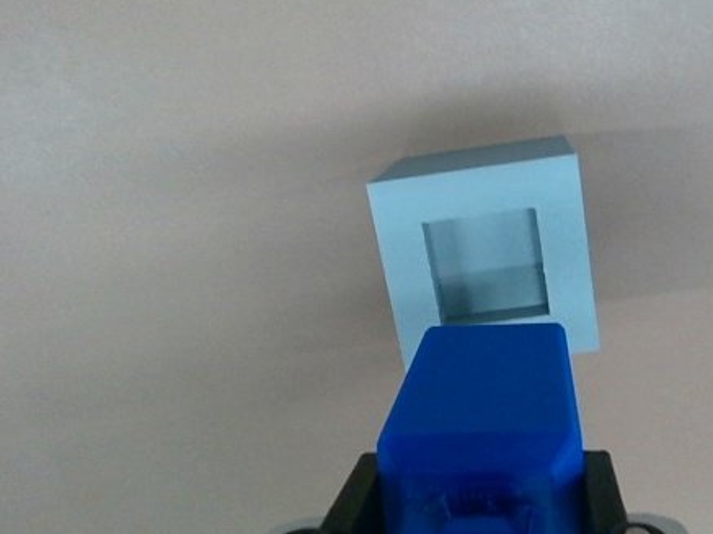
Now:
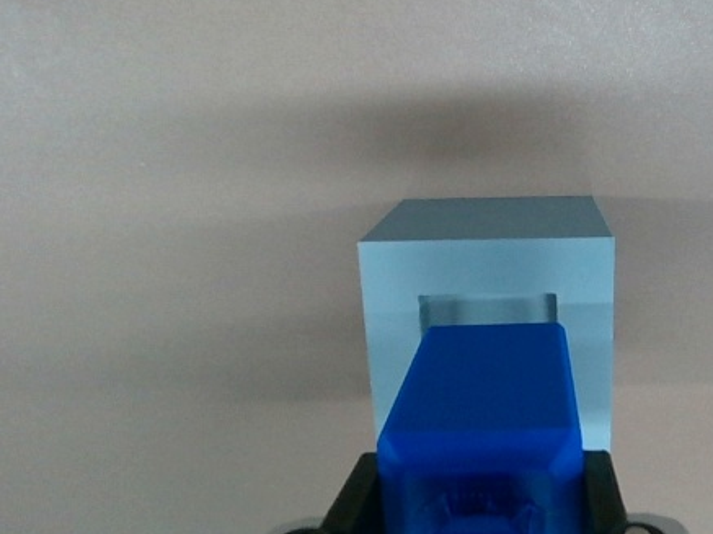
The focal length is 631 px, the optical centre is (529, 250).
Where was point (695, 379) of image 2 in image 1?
[677, 287]
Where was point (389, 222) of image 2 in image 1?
[391, 170]
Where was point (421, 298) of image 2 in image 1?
[424, 225]
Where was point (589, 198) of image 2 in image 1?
[561, 137]
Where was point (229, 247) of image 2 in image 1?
[258, 219]
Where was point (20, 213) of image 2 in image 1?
[79, 211]
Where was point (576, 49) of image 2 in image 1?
[534, 8]
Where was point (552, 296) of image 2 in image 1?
[532, 210]
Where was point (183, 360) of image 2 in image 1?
[230, 323]
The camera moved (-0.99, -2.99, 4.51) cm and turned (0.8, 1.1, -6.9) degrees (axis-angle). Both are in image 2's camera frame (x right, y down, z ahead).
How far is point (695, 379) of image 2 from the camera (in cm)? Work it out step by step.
Match in image 1: (677, 287)
Lens distortion: small
Corrected for the turn = (677, 287) rotated by (-0.8, -1.1, 6.9) degrees = (658, 312)
Shift in y = 312 - 379 = -67 px
Pixels from centre = 312 - 250 = 62 px
Depth = (focal length · move down - pixels from centre · move ahead) / shift = (631 · (-2.99) - 62 · 4.51) / (-67) = (-1886.69 - 279.62) / (-67) = -2166.31 / (-67) = 32.3 cm
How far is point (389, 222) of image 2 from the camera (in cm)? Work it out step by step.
Match in image 1: (391, 170)
Lens distortion: small
Corrected for the turn = (391, 170) rotated by (-0.8, -1.1, 6.9) degrees = (389, 162)
Shift in y = 162 - 222 = -60 px
Pixels from centre = 162 - 250 = -88 px
Depth = (focal length · move down - pixels from centre · move ahead) / shift = (631 · (-2.99) - (-88) · 4.51) / (-60) = (-1886.69 - (-396.88)) / (-60) = -1489.81 / (-60) = 24.8 cm
